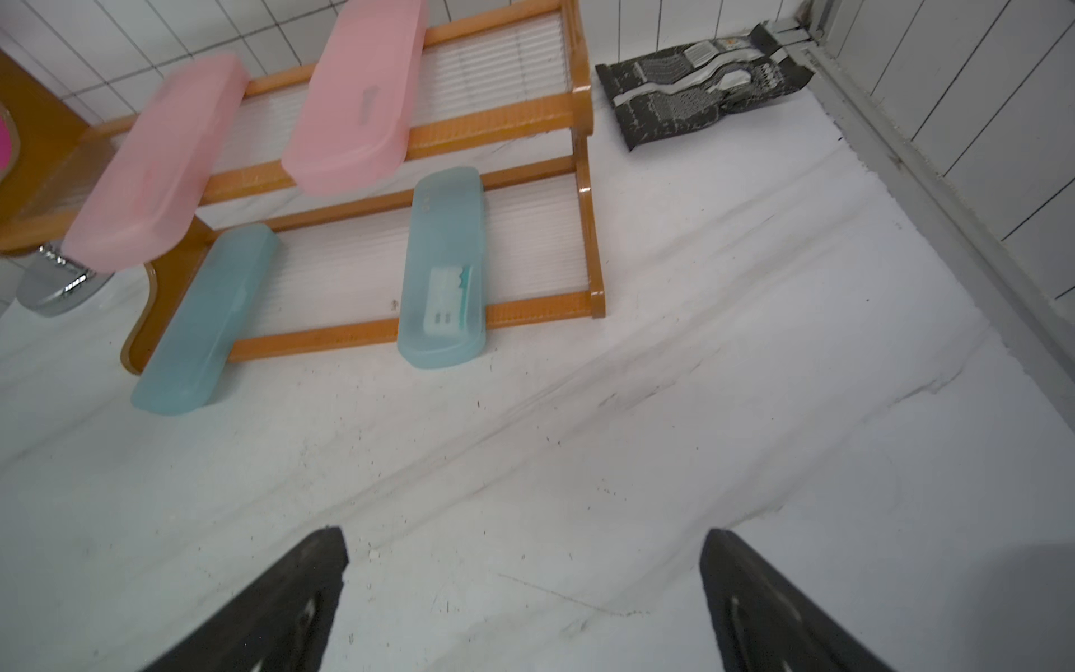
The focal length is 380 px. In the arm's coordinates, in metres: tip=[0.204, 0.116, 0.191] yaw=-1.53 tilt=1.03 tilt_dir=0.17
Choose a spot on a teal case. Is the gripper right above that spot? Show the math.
Teal case: pixel (442, 304)
Spot straight below the gripper: (581, 572)
Gap right in the picture ~ -0.106 m
Gap up in the picture ~ 0.187 m
Picture right, in the arm's axes = (cos(yaw), sin(yaw)) = (cos(-1.53), sin(-1.53)) = (0.041, -0.999)
Picture up, in the arm's axes = (-sin(yaw), cos(yaw)) = (0.999, 0.041)
Move = gap right * picture right + gap up * picture up = -0.106 * (0.041, -0.999) + 0.187 * (0.999, 0.041) = (0.182, 0.114) m
Goal = tip + move = (0.204, 0.116) + (0.182, 0.114) = (0.386, 0.230) m
Length of the move = sqrt(0.182**2 + 0.114**2) = 0.215 m
Lined up (within 0.02 m)? 0.215 >= 0.02, so no
